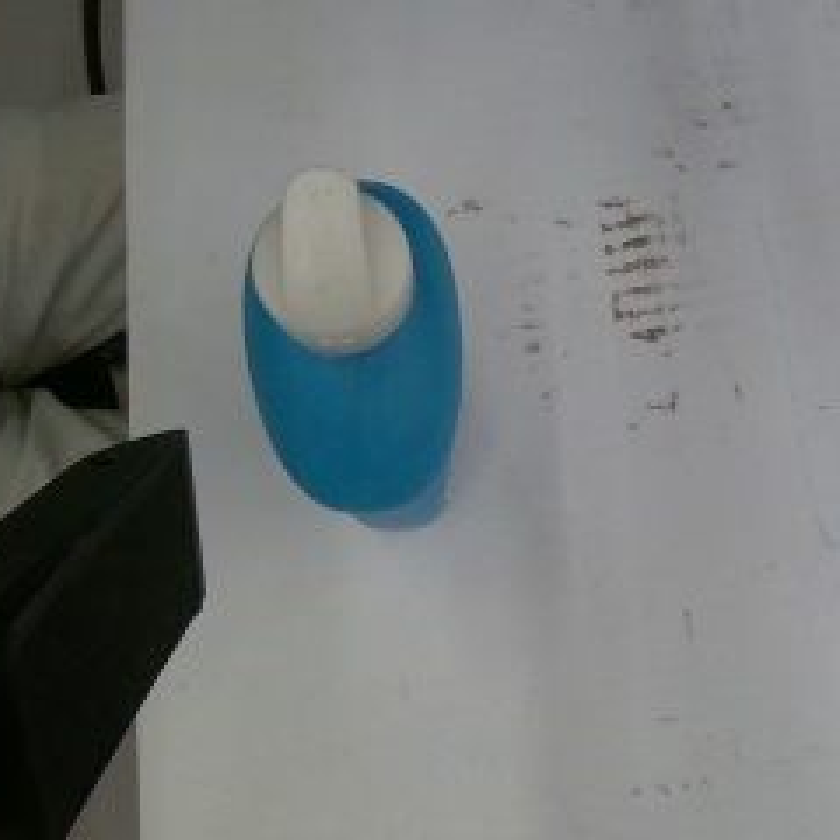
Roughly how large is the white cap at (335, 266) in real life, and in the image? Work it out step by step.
Real size ≈ 3.2 cm
Opposite edges: (280, 212), (394, 325)
Size in pixels = sqrt((394 - 280)^2 + (325 - 212)^2) = 161 px
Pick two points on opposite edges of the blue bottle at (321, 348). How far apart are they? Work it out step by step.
Real size ≈ 5.0 cm
Opposite edges: (246, 348), (460, 348)
Size in pixels = 460 - 246 = 214 px
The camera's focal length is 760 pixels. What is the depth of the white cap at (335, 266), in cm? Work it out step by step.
Depth = focal length * real size / size in pixels = 760 * 3.2 / 161 = 15.1 cm
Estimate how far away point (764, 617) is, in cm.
32.8
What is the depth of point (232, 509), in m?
0.336
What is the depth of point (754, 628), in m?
0.328
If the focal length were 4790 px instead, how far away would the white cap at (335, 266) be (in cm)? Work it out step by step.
Depth = focal length * real size / size in pixels = 4790 * 3.2 / 161 = 95.2 cm
